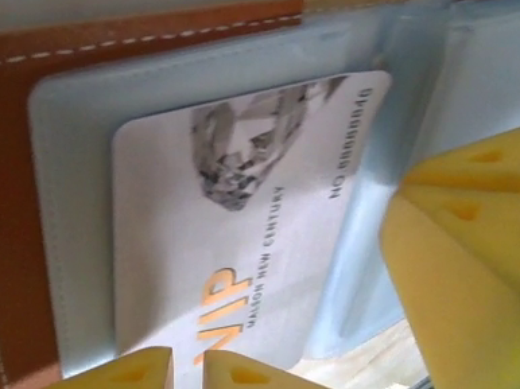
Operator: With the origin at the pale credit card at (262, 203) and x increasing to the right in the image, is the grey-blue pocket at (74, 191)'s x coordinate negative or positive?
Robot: negative
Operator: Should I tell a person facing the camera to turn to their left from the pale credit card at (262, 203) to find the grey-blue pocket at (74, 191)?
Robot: no
